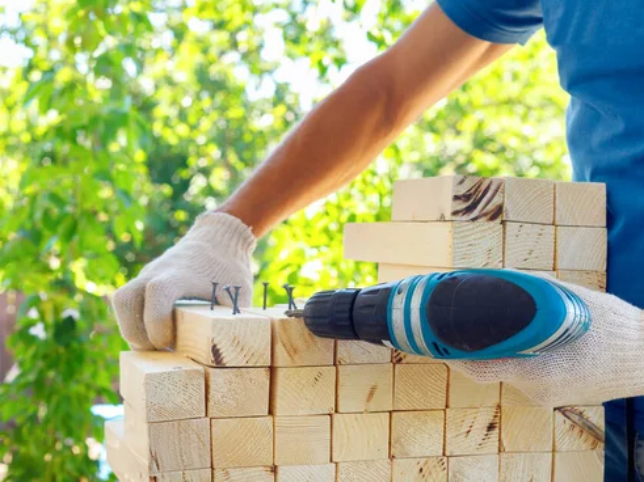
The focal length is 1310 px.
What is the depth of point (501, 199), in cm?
107.7
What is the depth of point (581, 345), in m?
0.99
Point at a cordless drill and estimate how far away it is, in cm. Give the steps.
Pixel: (454, 315)
Edges: (289, 312), (588, 315)
Span in the image = sqrt((588 - 289)^2 + (315 - 312)^2) = 299 px
Real span: about 21.5 cm
Depth = focal length * real span / span in the image = 1310 * 21.5 / 299 = 94.2 cm
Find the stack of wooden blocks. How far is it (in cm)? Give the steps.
Pixel: (362, 385)
Edges: (110, 460), (602, 279)
Span in the image = sqrt((602 - 110)^2 + (460 - 279)^2) = 524 px
Real span: about 42.7 cm
Depth = focal length * real span / span in the image = 1310 * 42.7 / 524 = 106.8 cm
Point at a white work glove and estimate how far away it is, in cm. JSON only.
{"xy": [592, 358], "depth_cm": 98.8}
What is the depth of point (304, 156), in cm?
129.9
